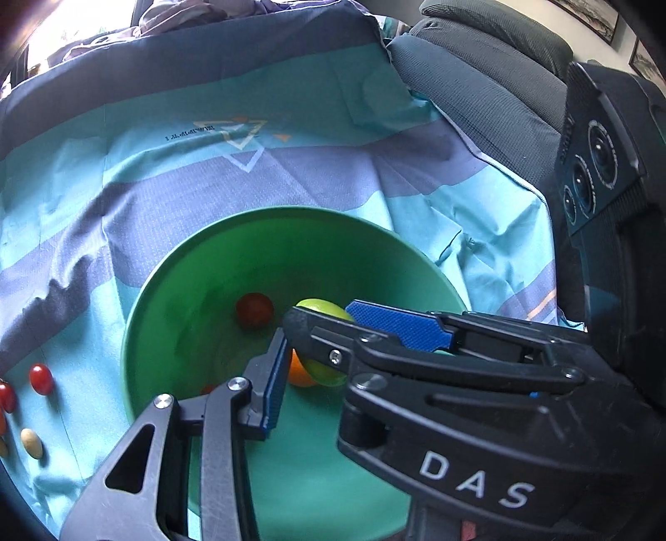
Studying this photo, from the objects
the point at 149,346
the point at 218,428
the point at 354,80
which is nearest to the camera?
the point at 218,428

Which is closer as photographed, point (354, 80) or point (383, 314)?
point (383, 314)

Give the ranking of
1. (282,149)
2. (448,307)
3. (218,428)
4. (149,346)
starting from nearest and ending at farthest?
1. (218,428)
2. (149,346)
3. (448,307)
4. (282,149)

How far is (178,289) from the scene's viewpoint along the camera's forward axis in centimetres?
13.6

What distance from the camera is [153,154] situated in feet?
0.85

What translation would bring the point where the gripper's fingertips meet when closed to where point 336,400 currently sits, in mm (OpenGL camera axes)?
(2, -60, -42)

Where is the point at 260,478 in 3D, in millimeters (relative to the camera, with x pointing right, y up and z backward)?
(-47, -131, -118)

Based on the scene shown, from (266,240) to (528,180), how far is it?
568 millimetres

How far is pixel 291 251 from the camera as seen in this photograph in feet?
0.63

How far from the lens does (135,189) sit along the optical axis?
9.10 inches

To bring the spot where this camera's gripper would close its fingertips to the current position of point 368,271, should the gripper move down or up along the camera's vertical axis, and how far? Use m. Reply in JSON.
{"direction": "up", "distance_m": 0.035}

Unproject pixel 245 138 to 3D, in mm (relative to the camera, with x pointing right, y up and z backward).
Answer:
(-142, 215, -352)

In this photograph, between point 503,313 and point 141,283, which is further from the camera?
point 503,313

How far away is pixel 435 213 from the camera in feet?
1.32

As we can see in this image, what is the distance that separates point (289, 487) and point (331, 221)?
0.19 meters

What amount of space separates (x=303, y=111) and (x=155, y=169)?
0.31 metres

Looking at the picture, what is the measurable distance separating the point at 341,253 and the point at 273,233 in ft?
0.18

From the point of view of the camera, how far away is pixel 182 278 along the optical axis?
13.7 centimetres

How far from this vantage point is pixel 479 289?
31.4 centimetres

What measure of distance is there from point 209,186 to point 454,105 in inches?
22.47

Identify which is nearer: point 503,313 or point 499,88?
point 503,313

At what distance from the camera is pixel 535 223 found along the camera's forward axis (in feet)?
1.17

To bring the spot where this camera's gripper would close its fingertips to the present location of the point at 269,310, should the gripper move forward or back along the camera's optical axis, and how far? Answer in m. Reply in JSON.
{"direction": "forward", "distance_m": 0.057}

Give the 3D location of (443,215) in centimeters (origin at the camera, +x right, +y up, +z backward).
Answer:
(18.6, 9.7, -40.1)

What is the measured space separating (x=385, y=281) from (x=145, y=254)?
222 mm

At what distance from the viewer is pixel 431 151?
1.558 ft

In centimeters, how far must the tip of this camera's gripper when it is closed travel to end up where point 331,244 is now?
8.4
